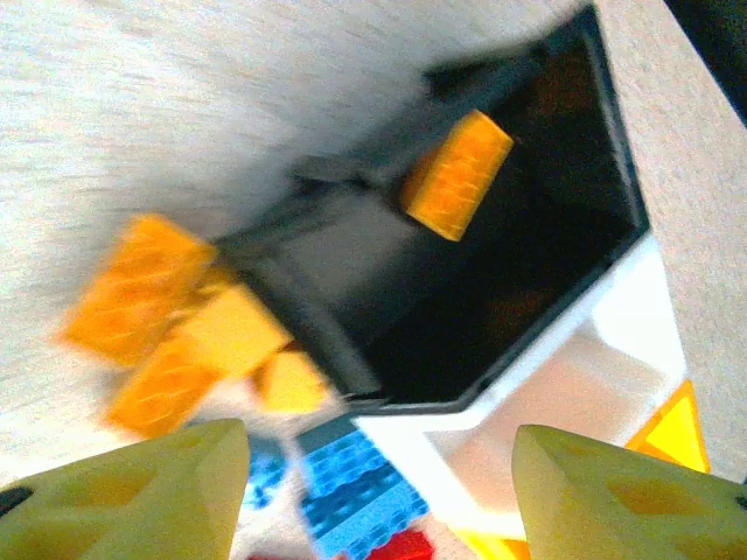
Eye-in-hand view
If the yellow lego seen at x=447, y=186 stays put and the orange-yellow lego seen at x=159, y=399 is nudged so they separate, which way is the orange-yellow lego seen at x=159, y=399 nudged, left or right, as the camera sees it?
left
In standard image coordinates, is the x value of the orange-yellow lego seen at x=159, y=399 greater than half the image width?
no
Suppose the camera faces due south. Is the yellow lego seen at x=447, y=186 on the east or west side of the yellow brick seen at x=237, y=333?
west
